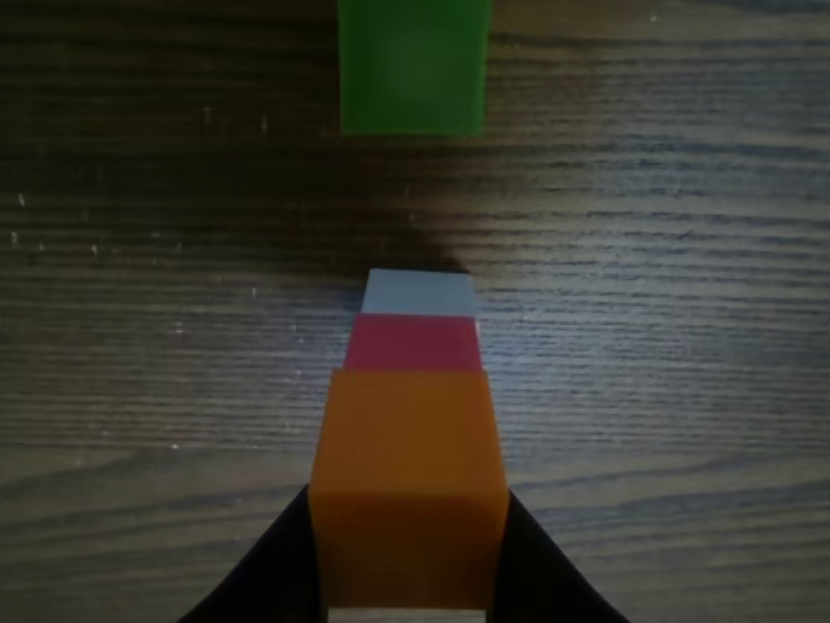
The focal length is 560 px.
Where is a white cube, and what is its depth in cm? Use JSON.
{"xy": [421, 296], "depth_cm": 12.8}
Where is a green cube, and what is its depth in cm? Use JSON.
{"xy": [412, 70], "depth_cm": 9.9}
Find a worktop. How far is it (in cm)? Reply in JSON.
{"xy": [723, 260], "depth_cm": 13.9}
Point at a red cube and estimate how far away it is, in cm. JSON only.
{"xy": [412, 343], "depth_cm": 10.8}
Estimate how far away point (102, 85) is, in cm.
12.5
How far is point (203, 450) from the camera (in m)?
0.17
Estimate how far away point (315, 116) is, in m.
0.13
